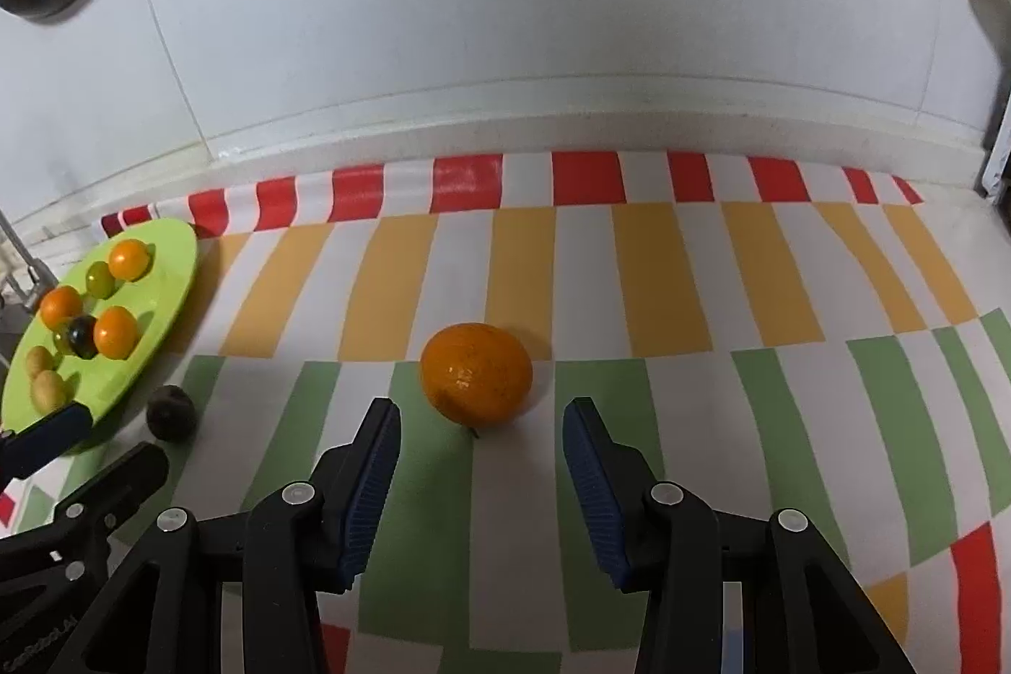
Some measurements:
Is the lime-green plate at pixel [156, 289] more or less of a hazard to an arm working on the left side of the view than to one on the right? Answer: more
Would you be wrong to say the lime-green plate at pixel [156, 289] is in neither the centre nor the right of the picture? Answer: no
